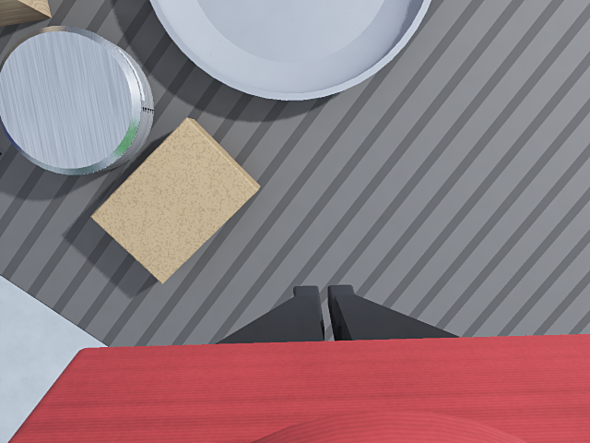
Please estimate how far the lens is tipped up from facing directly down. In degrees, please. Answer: 10
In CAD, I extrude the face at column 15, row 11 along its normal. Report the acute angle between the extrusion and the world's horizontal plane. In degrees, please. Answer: 0
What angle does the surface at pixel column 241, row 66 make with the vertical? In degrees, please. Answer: 60
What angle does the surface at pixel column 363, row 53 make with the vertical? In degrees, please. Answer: 60
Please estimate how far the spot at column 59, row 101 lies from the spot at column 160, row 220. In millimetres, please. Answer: 89
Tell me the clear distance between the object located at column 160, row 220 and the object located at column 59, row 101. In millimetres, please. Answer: 10
